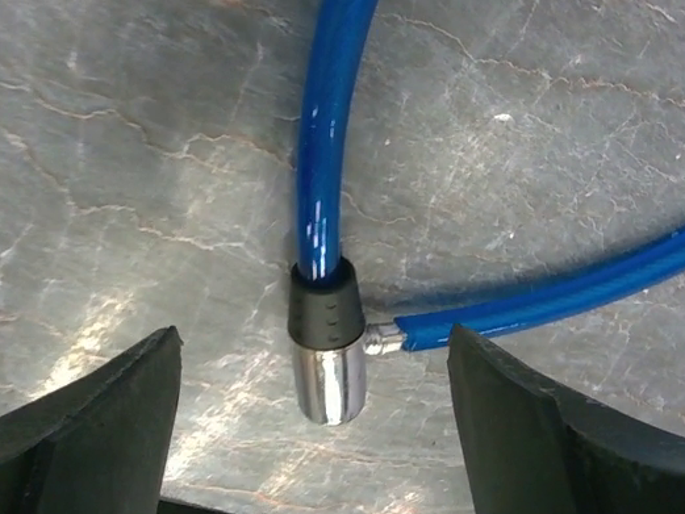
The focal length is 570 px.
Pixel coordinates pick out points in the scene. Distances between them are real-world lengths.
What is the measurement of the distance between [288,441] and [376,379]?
4.8 centimetres

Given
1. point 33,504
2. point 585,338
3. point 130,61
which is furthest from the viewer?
point 585,338

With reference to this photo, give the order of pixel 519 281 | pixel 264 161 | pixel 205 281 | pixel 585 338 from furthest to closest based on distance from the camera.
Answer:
pixel 585 338, pixel 519 281, pixel 205 281, pixel 264 161

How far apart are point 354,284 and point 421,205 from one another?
0.032 metres

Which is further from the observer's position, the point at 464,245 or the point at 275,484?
the point at 275,484

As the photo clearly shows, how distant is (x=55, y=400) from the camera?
3.73 inches

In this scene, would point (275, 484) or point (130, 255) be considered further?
point (275, 484)

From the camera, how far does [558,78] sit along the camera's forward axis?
0.519 ft

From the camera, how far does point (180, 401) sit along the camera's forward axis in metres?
0.208

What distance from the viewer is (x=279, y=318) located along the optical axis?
19.2cm

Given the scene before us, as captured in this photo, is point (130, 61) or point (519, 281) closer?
point (130, 61)

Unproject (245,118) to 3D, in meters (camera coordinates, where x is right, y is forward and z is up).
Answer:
(-0.025, 0.148, 0.036)

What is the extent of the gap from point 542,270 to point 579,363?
6.2 centimetres

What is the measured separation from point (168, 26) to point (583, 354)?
7.80 inches

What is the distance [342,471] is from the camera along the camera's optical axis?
0.843 feet

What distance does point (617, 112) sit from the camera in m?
0.169

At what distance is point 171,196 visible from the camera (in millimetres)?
157

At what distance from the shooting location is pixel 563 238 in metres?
0.195

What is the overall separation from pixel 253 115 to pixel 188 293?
0.207 ft

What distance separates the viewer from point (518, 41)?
5.89 inches

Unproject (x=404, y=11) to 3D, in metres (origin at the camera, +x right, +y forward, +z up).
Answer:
(0.015, 0.139, 0.059)

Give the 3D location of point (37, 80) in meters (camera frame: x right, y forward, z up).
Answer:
(-0.072, 0.132, 0.041)

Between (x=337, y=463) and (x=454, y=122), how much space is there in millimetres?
162
